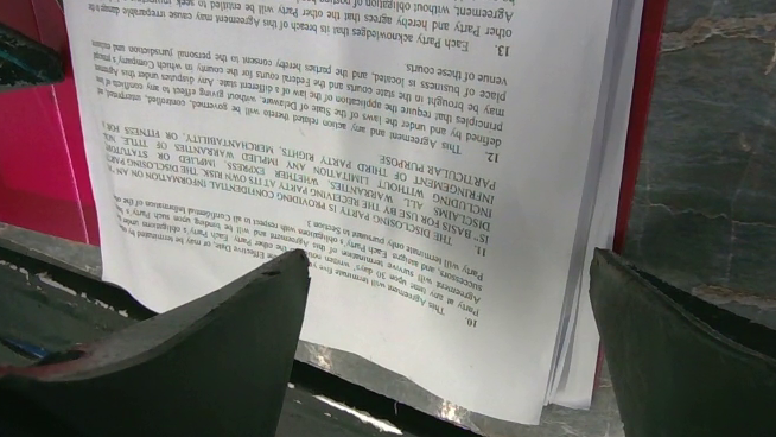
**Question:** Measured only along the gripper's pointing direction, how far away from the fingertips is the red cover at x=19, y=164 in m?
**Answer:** ~0.099 m

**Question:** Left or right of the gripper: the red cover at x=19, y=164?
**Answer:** left

